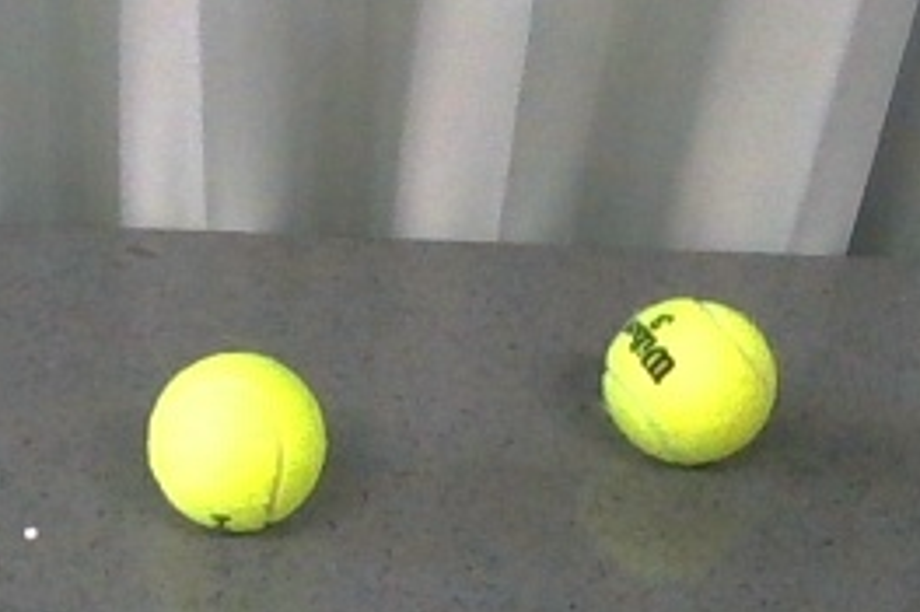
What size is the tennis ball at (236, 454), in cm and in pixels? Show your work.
Physical size ≈ 6.5 cm
Opposite edges: (236, 354), (236, 529)
Apparent size = 529 − 354 = 175 px
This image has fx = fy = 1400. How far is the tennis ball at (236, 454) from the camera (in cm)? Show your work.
Depth = focal length × physical size / apparent size = 1400 × 6.5 / 175 = 52.0 cm
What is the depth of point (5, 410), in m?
0.600
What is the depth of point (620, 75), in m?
0.715
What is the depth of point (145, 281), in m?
0.705
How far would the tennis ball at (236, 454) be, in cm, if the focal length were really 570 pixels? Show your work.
Depth = focal length × physical size / apparent size = 570 × 6.5 / 175 = 21.2 cm
